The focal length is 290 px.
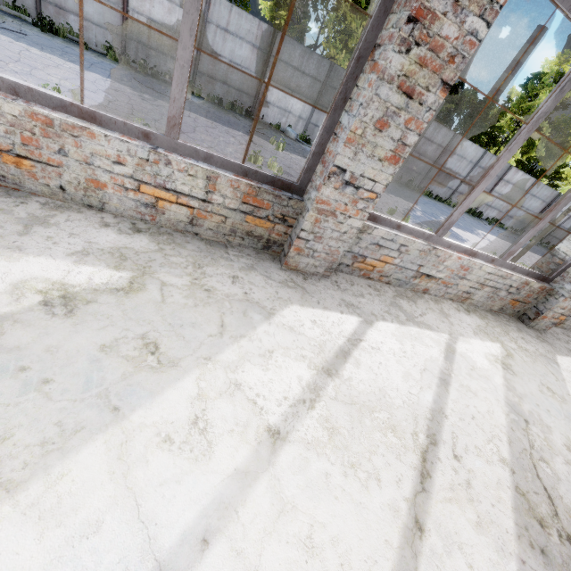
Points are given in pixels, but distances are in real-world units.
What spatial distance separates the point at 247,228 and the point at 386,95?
1642mm

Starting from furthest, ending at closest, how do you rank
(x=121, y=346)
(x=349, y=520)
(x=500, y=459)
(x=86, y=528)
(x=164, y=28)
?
(x=164, y=28) → (x=500, y=459) → (x=121, y=346) → (x=349, y=520) → (x=86, y=528)

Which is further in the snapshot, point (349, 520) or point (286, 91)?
point (286, 91)

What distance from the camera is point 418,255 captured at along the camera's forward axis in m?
3.59

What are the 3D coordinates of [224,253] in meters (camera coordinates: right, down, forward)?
(-0.62, -0.32, 2.88)

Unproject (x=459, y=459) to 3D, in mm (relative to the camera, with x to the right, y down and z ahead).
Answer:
(1304, 1298, 2135)

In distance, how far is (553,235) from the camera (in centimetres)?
2462

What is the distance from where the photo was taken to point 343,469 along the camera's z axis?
67.8 inches

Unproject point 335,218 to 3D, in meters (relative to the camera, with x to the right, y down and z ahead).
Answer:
(0.49, -0.66, 2.80)

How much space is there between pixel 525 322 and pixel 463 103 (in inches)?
832

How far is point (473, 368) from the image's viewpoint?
3.16m

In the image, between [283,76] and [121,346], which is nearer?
[121,346]

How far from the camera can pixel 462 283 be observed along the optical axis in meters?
4.09

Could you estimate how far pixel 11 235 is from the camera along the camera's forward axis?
6.61 feet

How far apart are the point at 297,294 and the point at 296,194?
40.4 inches

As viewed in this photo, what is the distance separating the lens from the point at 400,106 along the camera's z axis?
223cm

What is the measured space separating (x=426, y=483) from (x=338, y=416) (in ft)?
2.25

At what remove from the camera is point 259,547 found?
1.30 meters

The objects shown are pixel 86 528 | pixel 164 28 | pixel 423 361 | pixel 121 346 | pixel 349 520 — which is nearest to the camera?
pixel 86 528

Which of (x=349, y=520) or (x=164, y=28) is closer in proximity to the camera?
(x=349, y=520)

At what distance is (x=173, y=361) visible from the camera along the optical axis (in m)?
1.80

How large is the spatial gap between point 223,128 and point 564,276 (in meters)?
11.2

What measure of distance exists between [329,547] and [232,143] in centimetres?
1103
